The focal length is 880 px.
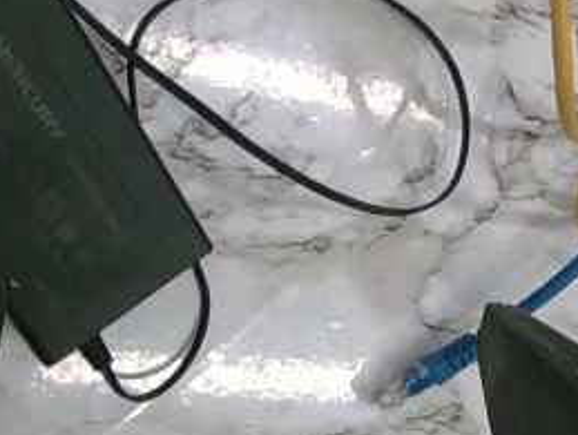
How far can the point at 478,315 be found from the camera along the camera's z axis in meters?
0.346

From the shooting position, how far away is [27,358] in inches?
10.50

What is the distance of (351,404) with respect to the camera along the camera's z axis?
12.75 inches

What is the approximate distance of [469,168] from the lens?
1.097 ft

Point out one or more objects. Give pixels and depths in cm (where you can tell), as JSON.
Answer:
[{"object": "thin black cord", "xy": [398, 68]}, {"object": "power brick", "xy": [7, 134], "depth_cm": 22.0}]

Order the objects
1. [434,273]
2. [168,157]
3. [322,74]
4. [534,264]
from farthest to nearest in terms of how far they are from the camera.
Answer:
[534,264] → [434,273] → [322,74] → [168,157]

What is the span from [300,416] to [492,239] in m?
0.102

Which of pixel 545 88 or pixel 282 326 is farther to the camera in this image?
pixel 545 88

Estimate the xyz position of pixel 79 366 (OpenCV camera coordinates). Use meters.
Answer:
(-0.066, 0.047, 0.274)

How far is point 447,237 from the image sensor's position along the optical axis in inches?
13.13

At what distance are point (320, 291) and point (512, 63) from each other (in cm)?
11.6

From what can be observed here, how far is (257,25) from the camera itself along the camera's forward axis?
28.7cm

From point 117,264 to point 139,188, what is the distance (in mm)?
22

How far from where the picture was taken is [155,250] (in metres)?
0.242

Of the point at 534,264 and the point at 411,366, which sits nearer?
the point at 411,366

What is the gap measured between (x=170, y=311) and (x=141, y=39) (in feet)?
0.288

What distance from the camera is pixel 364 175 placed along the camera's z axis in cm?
31.3

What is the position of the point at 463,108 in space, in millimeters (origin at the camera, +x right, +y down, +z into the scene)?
(65, -41, 328)
